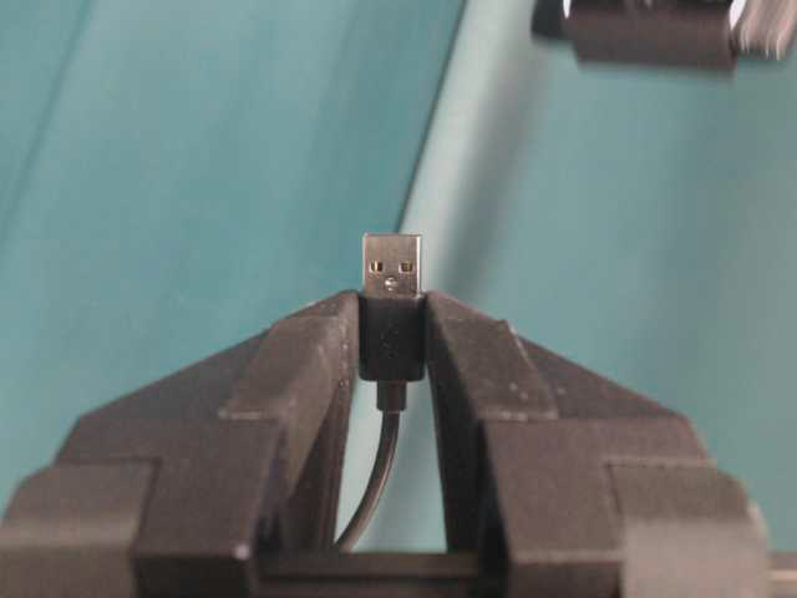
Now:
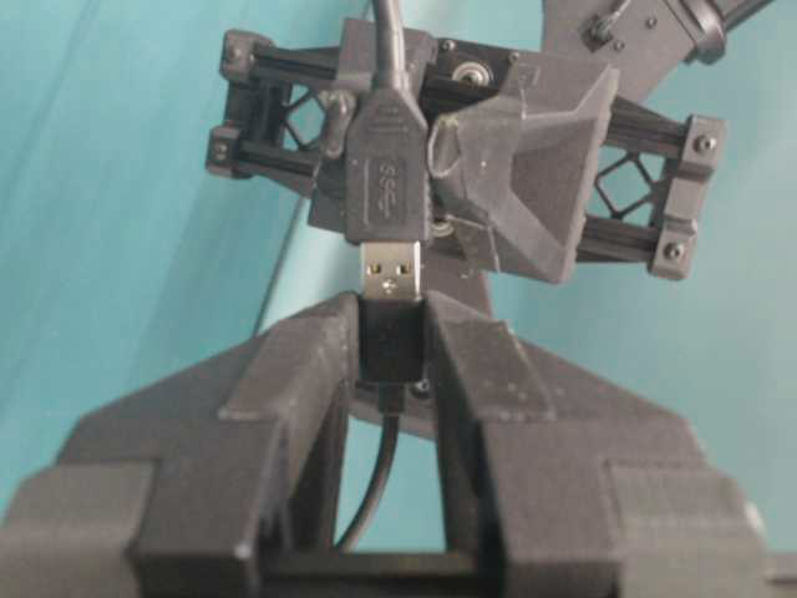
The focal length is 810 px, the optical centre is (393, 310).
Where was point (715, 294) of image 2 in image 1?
out of view
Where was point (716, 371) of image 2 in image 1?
out of view
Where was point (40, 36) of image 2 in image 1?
out of view
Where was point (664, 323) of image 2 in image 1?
out of view
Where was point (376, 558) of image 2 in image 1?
on the gripper
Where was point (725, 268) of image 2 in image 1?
out of view
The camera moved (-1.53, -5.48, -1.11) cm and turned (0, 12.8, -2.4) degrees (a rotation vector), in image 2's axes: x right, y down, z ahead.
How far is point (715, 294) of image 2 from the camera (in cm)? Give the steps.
Match in image 1: out of view, so can't triangulate
Estimated depth ~ 61.4 cm
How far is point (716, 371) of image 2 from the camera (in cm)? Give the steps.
Match in image 1: out of view, so can't triangulate
Estimated depth ~ 60.7 cm
